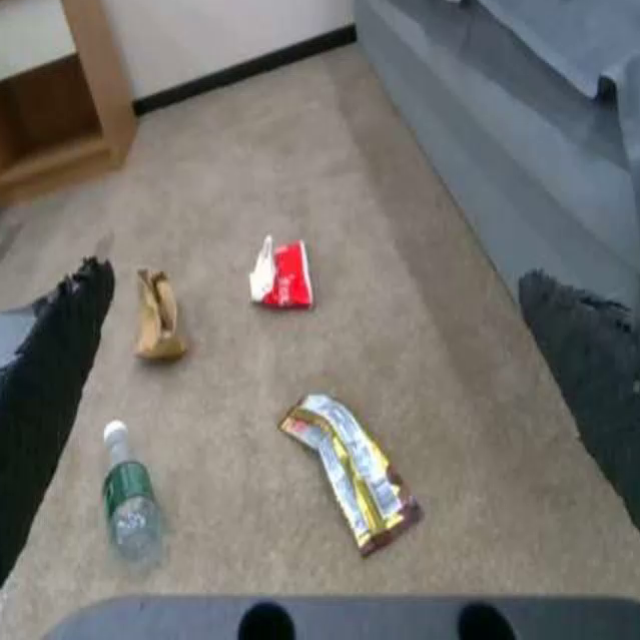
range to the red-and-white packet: 839 mm
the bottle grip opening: 56 mm
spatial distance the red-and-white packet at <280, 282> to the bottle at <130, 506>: 387 mm
